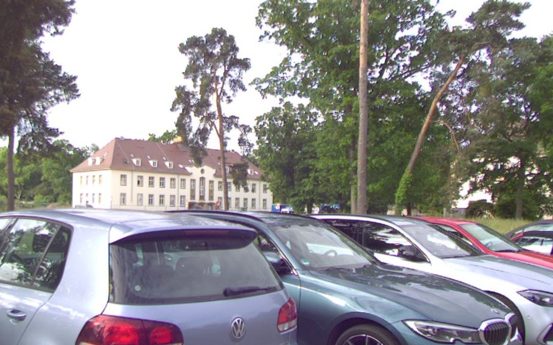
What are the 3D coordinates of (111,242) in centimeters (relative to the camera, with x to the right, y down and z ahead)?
(-88, 36, 280)

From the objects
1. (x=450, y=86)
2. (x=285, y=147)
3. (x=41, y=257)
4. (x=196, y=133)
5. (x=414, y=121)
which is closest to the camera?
(x=41, y=257)

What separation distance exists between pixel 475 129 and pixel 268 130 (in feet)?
110

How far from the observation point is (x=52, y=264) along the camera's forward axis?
2994 mm

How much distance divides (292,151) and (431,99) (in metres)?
28.6

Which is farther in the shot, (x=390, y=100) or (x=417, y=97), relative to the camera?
(x=417, y=97)

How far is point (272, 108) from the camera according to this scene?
7952 centimetres

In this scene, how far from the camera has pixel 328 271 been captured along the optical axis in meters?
4.81

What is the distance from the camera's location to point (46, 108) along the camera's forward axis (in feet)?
160

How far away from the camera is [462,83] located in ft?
173

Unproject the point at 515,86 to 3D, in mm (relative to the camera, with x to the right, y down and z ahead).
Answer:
(23599, -8160, 59355)

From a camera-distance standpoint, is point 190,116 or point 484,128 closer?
point 484,128

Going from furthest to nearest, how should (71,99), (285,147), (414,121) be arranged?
(285,147)
(414,121)
(71,99)

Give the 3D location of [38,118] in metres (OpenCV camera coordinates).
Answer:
(-21.44, -4.80, 46.82)

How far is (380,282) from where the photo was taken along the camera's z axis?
472 cm

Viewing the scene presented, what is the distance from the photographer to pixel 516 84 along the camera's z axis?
59.1 metres

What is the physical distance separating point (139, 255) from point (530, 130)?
2534 inches

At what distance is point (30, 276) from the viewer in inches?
122

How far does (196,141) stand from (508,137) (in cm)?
3178

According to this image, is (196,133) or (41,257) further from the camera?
(196,133)

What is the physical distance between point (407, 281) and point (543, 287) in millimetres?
2305

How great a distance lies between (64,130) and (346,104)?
2714cm

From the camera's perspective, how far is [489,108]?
160 ft
